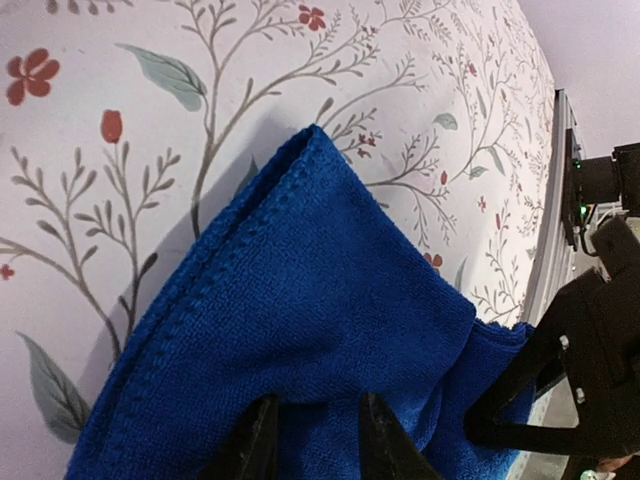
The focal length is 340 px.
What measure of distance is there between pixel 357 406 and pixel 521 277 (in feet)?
0.63

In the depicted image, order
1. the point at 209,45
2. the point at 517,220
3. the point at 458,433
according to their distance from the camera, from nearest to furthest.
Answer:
the point at 209,45 → the point at 458,433 → the point at 517,220

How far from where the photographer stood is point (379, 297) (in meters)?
0.11

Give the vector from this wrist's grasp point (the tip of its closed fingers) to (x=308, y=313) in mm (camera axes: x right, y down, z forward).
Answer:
(-3, -29, 4)

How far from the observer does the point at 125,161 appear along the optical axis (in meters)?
0.08

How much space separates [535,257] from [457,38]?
0.621 ft

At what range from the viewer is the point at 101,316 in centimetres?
7.3

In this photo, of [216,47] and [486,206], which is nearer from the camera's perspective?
[216,47]

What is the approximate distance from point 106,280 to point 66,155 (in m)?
0.03

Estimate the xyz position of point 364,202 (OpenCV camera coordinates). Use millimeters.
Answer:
(16, -11, 113)

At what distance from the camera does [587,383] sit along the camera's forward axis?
8.2 centimetres

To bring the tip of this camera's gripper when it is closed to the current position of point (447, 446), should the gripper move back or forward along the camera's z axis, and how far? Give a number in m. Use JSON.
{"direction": "forward", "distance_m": 0.030}

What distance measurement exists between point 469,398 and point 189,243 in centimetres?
13.0

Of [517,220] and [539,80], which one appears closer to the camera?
[517,220]

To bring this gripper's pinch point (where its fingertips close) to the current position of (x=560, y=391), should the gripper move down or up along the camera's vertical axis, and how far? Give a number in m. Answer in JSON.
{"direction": "down", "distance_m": 0.145}

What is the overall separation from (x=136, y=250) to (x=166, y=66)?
5.4 cm

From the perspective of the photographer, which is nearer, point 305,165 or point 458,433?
point 305,165

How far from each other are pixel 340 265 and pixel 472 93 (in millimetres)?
169

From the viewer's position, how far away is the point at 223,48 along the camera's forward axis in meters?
0.10

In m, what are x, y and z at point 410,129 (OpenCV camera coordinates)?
(0.044, -0.049, 0.150)

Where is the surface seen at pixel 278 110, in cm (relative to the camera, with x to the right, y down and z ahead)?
(-1.3, -4.1, 10.8)

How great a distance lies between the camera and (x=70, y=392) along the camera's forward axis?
0.212 feet

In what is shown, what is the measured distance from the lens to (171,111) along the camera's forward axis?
0.284 ft

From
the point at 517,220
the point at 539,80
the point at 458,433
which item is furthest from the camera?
the point at 539,80

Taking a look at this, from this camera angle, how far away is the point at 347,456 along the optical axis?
0.09 metres

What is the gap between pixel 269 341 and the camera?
0.297 feet

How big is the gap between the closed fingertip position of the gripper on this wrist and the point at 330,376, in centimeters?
1.1
